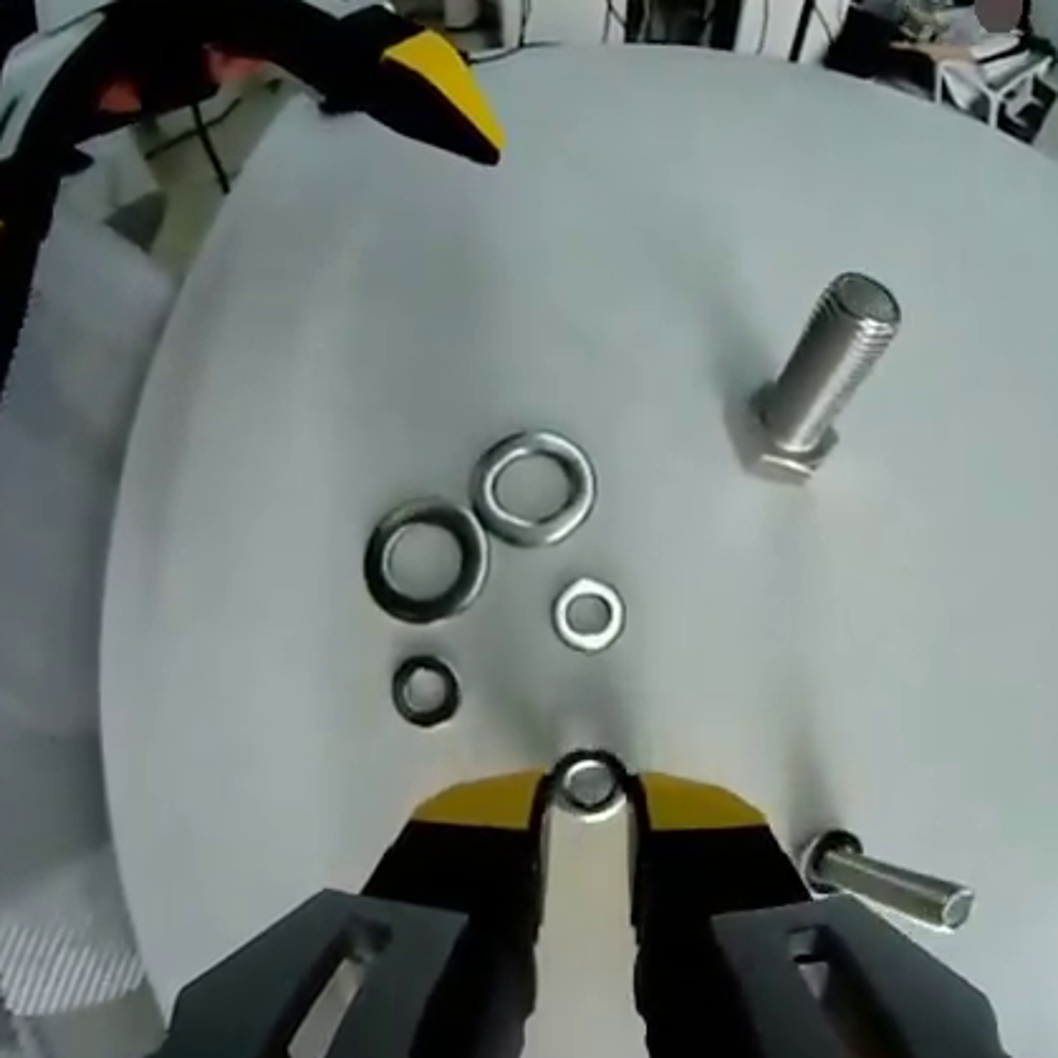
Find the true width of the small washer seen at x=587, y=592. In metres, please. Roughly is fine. 0.02m
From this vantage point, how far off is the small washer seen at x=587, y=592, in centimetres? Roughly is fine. 14cm
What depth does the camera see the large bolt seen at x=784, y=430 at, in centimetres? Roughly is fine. 14cm
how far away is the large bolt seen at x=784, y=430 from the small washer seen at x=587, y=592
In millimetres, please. 71mm
